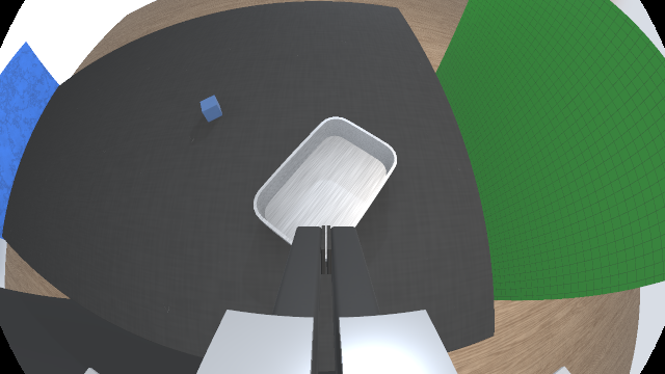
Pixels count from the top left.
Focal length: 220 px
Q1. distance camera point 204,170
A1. Approximately 31.1 cm.

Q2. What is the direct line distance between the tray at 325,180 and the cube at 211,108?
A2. My estimate is 23.3 cm.

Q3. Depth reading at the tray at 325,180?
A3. 31.1 cm, roughly.

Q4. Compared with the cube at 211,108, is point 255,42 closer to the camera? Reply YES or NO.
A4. NO

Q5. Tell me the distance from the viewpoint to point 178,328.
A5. I'd say 21.7 cm.

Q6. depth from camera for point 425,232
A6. I'd estimate 29.1 cm.

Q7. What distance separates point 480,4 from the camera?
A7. Somewhere near 45.1 cm.

